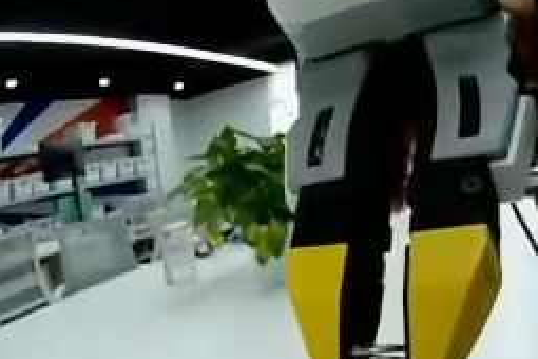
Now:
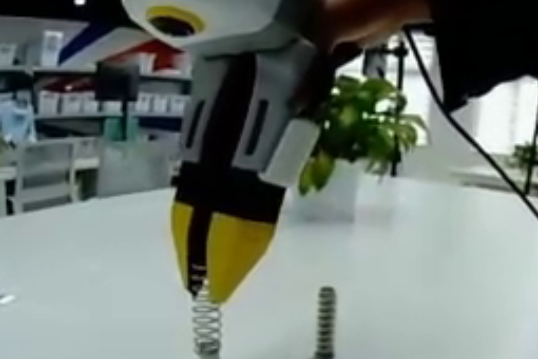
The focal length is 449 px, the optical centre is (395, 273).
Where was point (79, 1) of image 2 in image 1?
[11, 83]
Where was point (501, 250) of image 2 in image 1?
hidden
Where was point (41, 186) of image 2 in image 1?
[8, 281]
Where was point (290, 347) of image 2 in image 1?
out of view
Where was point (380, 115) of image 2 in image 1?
hidden
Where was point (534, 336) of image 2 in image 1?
out of view
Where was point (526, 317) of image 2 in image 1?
out of view
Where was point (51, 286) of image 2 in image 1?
out of view
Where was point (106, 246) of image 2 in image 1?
out of view
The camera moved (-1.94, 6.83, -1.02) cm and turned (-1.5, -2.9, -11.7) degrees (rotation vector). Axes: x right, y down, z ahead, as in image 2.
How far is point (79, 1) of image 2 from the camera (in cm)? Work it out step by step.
In image 1: (11, 83)
Lens distortion: too large to triangulate
Depth by eye: about 371.0 cm
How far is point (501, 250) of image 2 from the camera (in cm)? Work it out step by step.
In image 1: hidden, so can't triangulate
Depth by eye: about 80.1 cm
